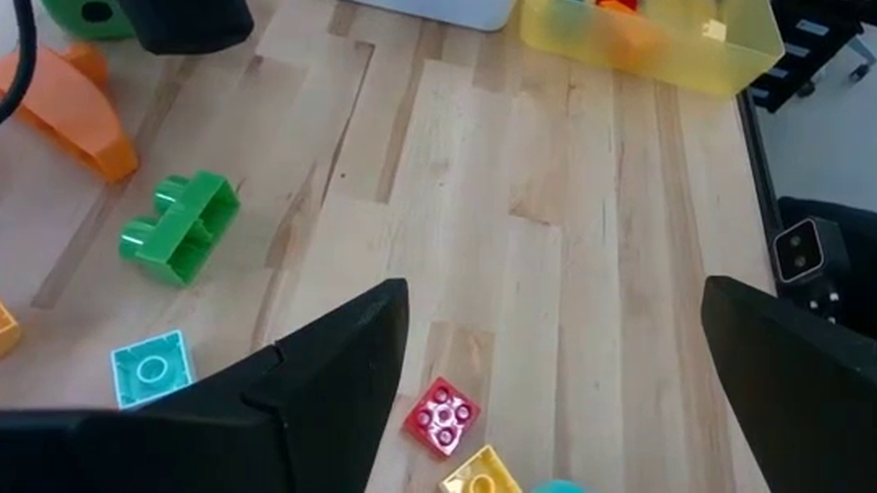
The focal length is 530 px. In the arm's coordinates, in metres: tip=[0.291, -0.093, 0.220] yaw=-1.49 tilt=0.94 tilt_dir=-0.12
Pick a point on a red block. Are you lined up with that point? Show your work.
Red block: at (441, 417)
Going straight down, the gripper lands at: (424, 445)
Offset right in the image ≈ 0.008 m
Offset up in the image ≈ 0.013 m
Image right, in the arm's axes = (cos(yaw), sin(yaw)) = (cos(-1.49), sin(-1.49)) = (0.081, -0.997)
Image up, in the arm's axes = (-sin(yaw), cos(yaw)) = (0.997, 0.081)
Move = offset right × image right + offset up × image up = 0.008 × (0.081, -0.997) + 0.013 × (0.997, 0.081) = (0.014, -0.007) m
Goal = tip + move = (0.291, -0.093) + (0.014, -0.007) = (0.305, -0.100) m
Length of the move = √(0.014² + (-0.007)²) = 0.016 m
Lined up (within 0.02 m)? 0.016 < 0.02, so yes
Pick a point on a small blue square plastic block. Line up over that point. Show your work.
Small blue square plastic block: at (154, 372)
Going straight down, the gripper lands at: (424, 445)
Offset right in the image ≈ -0.142 m
Offset up in the image ≈ 0.027 m
Image right, in the arm's axes = (cos(yaw), sin(yaw)) = (cos(-1.49), sin(-1.49)) = (0.081, -0.997)
Image up, in the arm's axes = (-sin(yaw), cos(yaw)) = (0.997, 0.081)
Move = offset right × image right + offset up × image up = -0.142 × (0.081, -0.997) + 0.027 × (0.997, 0.081) = (0.015, 0.144) m
Goal = tip + move = (0.291, -0.093) + (0.015, 0.144) = (0.306, 0.051) m
Length of the move = √(0.015² + 0.144²) = 0.145 m
Lined up before moving (within 0.02 m)? 0.145 ≥ 0.02, so no
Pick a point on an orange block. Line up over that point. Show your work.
Orange block: at (67, 109)
Going straight down, the gripper lands at: (424, 445)
Offset right in the image ≈ -0.237 m
Offset up in the image ≈ 0.175 m
Image right, in the arm's axes = (cos(yaw), sin(yaw)) = (cos(-1.49), sin(-1.49)) = (0.081, -0.997)
Image up, in the arm's axes = (-sin(yaw), cos(yaw)) = (0.997, 0.081)
Move = offset right × image right + offset up × image up = -0.237 × (0.081, -0.997) + 0.175 × (0.997, 0.081) = (0.155, 0.250) m
Goal = tip + move = (0.291, -0.093) + (0.155, 0.250) = (0.446, 0.157) m
Length of the move = √(0.155² + 0.250²) = 0.294 m
Lined up before moving (within 0.02 m)? 0.294 ≥ 0.02, so no
